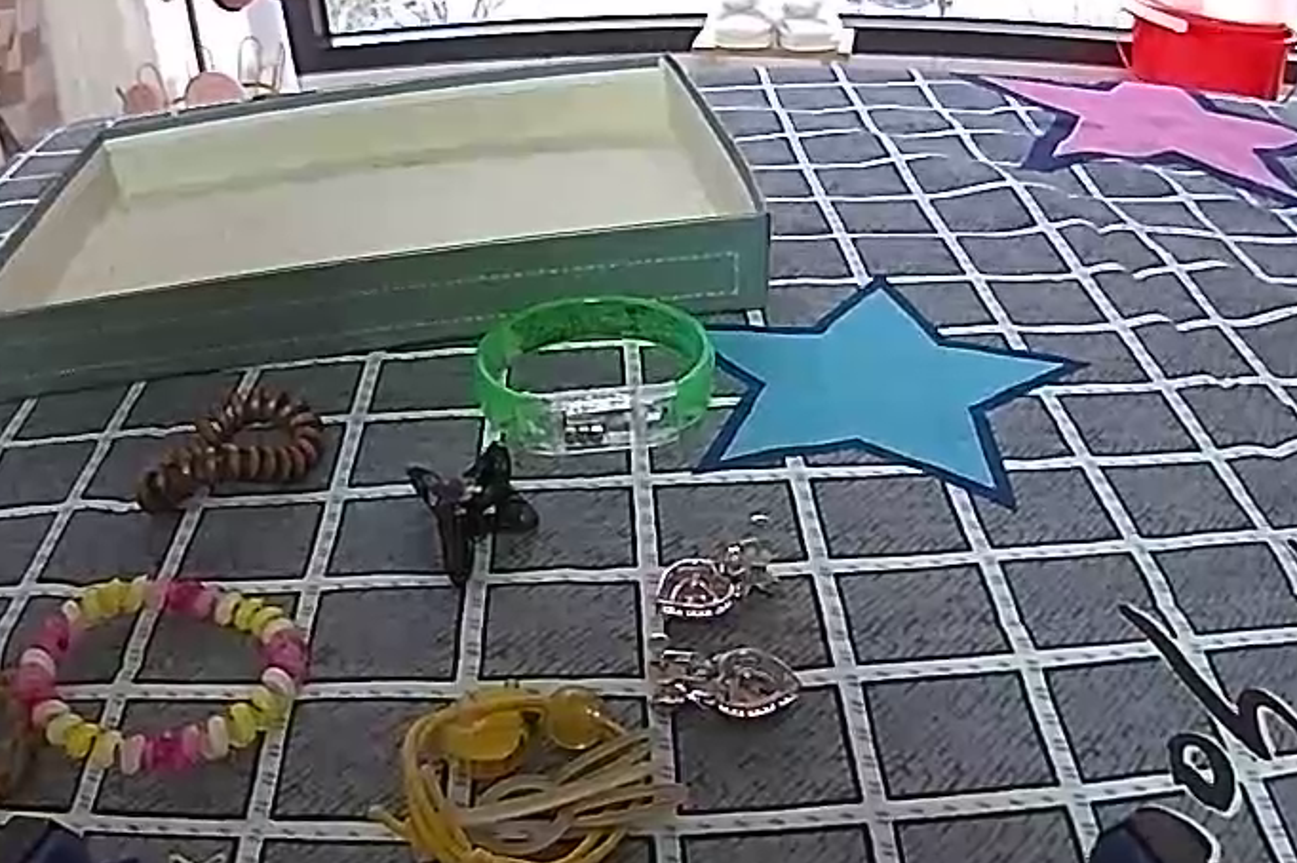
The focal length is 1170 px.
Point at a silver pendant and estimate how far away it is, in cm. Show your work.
Position in the image: (746, 677)
Edge pixels: (651, 683), (799, 683)
Apparent size = 799 - 651 = 148 px
Real size ≈ 3.3 cm
Depth = focal length × real size / apparent size = 1170 × 3.3 / 148 = 26.1 cm
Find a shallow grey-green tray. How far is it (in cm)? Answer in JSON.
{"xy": [398, 213], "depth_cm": 48.8}
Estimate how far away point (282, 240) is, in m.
0.48
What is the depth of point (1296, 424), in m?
0.32
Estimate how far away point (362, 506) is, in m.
0.33
